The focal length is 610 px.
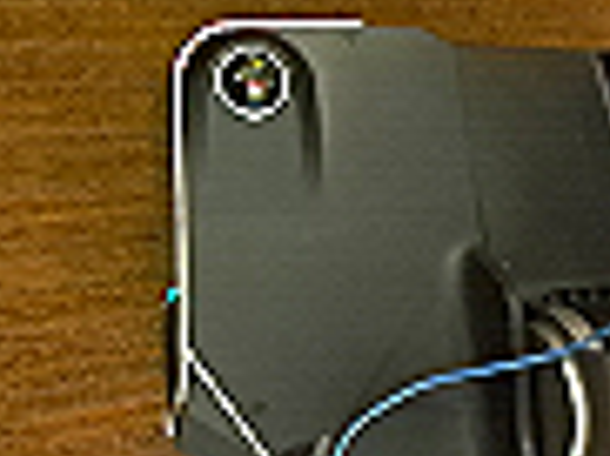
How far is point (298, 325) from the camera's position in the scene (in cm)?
43.4

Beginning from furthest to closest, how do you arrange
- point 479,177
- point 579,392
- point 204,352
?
point 479,177, point 204,352, point 579,392

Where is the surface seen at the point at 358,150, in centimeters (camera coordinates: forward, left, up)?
(46.9, -4.2, 6.0)

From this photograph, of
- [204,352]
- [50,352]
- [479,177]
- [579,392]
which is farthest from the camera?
[50,352]

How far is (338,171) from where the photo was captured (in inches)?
18.24

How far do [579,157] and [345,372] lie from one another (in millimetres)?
302

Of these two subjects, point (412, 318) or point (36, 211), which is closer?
point (412, 318)

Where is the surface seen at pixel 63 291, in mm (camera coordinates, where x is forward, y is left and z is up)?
(719, 257, -69)

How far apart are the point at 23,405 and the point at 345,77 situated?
49.9 centimetres

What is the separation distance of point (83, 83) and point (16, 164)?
116 millimetres

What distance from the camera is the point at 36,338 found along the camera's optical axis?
0.715 metres

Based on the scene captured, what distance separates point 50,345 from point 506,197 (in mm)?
510

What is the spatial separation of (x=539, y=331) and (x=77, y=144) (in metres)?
0.567

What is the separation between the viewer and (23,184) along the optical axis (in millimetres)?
733

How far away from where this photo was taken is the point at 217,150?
45.4 centimetres

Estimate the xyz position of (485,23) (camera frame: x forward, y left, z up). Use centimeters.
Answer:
(72.3, -22.4, 25.5)

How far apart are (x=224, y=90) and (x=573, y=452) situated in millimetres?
343

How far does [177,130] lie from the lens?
1.484ft

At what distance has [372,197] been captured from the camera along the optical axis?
461 mm

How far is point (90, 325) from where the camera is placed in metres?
0.714

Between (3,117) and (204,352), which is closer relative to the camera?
(204,352)

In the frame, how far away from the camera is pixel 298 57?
1.561ft

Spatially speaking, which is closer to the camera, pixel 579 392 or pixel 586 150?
pixel 579 392
